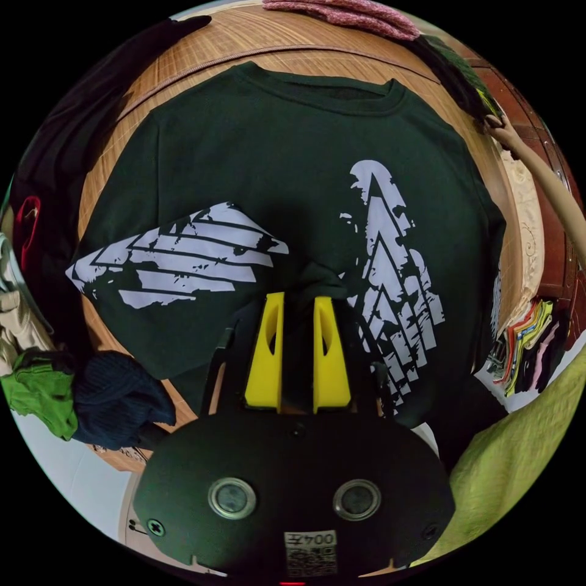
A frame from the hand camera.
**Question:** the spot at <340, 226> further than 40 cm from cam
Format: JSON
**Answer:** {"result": false}

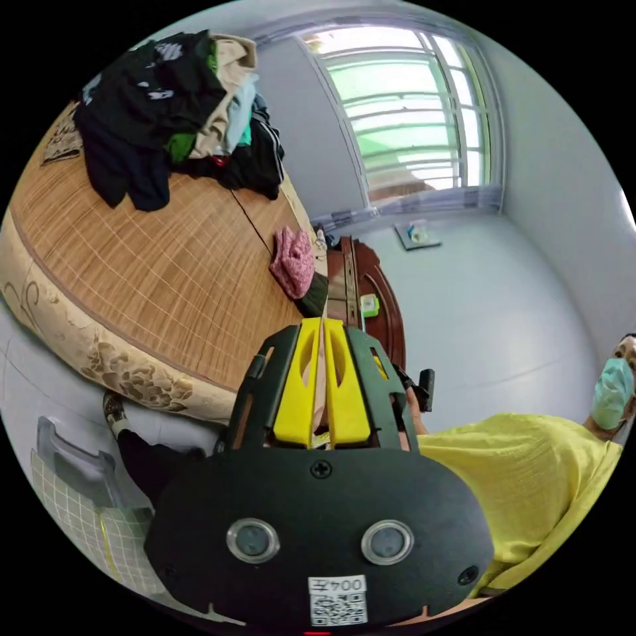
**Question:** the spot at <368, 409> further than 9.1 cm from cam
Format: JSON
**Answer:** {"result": false}

